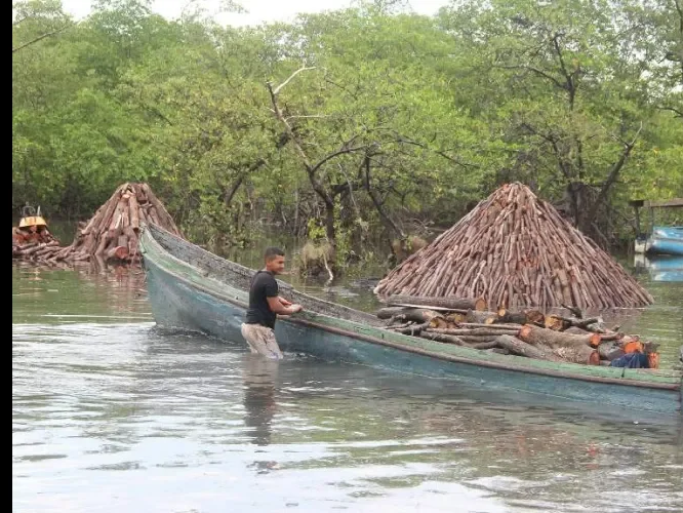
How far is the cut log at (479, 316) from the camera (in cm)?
1449.2
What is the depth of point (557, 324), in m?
14.180
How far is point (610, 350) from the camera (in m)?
12.742
